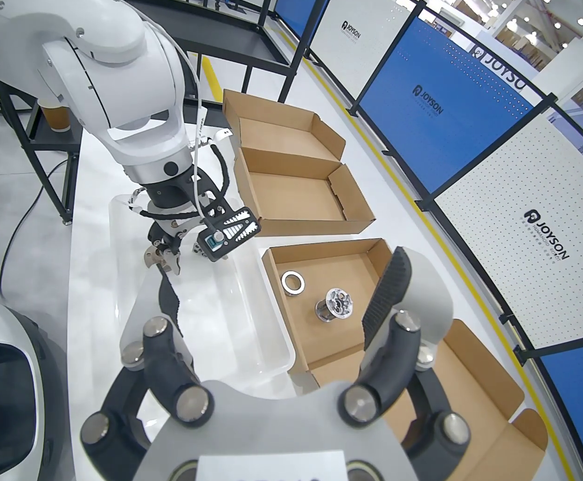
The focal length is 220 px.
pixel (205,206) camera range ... 25.4 centimeters
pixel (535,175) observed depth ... 72.9 centimeters
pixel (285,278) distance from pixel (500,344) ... 76.0 centimeters
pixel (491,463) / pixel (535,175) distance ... 90.1 centimeters
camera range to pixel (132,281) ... 33.7 centimeters
